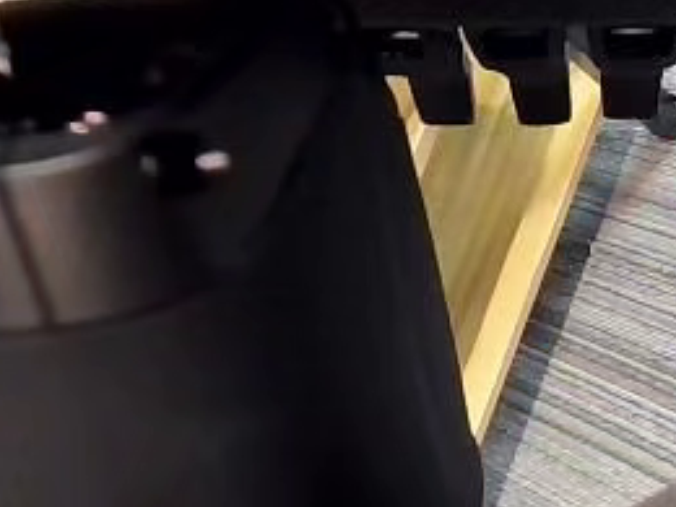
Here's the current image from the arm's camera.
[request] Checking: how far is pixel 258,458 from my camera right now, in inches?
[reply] 2.0 in
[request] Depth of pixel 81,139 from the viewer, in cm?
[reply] 4.6 cm
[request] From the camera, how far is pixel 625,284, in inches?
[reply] 24.9 in
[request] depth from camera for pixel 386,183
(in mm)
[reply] 62 mm
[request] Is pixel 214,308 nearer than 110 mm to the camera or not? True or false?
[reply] true
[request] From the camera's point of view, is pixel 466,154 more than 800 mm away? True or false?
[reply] false
